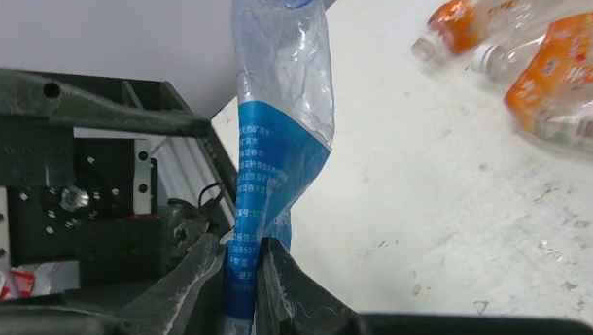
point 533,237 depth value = 410 mm
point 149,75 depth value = 653 mm
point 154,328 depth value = 68 mm
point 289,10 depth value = 151 mm
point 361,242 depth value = 491 mm
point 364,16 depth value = 636 mm
